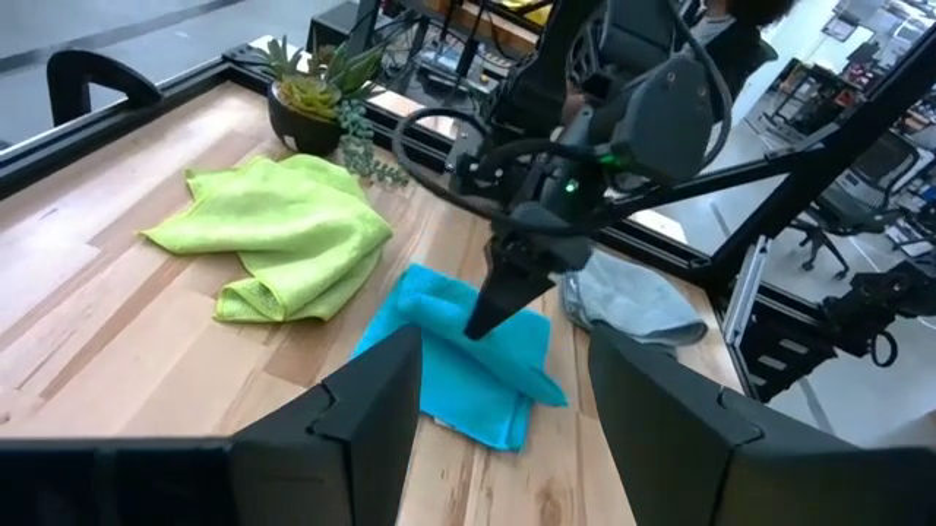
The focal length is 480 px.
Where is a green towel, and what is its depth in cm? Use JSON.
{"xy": [281, 212], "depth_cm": 43.4}
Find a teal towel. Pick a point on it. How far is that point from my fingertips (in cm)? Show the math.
Where the fingertips would meet: pixel (514, 349), depth ≈ 11.0 cm
Teal towel: pixel (486, 380), depth ≈ 41.8 cm
Forward = object depth − fingertip depth = 41.8 − 11.0 = 30.8 cm
Right of the fingertips ≈ 0.3 cm
Down from the fingertips ≈ 8.1 cm
Total distance = √(forward² + right² + down²) = √(30.8² + 0.3² + 8.1²) = 31.8 cm
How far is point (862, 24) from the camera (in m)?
4.09
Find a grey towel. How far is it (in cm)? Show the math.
Pixel: (619, 294)
Edge pixels: (562, 279), (705, 330)
Size in the image = √((705 − 562)² + (330 − 279)²) = 152 px
Physical size ≈ 18.9 cm
Distance = focal length × physical size / size in the image = 480 × 18.9 / 152 = 59.7 cm
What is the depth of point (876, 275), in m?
0.69
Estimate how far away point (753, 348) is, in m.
0.74
